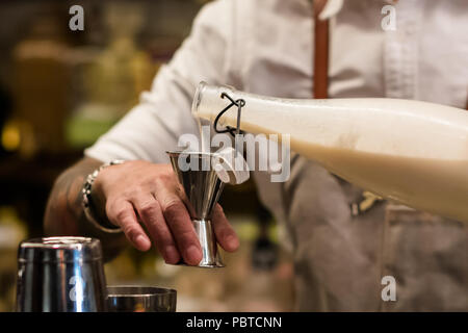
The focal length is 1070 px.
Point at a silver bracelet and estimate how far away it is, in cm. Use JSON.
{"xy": [87, 198], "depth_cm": 125.5}
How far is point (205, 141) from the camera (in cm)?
106.0
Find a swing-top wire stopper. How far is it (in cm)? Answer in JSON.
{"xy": [224, 110], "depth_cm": 102.8}
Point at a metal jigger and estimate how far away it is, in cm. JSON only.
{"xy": [200, 199], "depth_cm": 103.4}
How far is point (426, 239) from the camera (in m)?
1.474
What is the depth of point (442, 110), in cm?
110.0
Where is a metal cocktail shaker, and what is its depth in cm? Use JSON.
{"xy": [60, 276], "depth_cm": 87.1}
